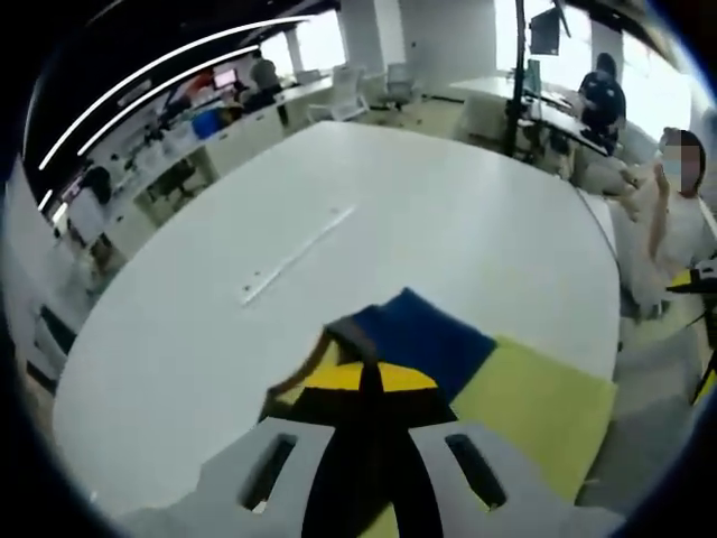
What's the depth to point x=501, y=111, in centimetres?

148.7 centimetres

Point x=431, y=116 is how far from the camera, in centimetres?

309.0 centimetres

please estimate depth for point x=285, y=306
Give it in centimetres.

34.4 centimetres

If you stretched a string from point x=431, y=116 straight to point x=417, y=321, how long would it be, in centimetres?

377.6 centimetres

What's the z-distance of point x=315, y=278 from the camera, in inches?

14.6 inches

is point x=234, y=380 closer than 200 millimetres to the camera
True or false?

False

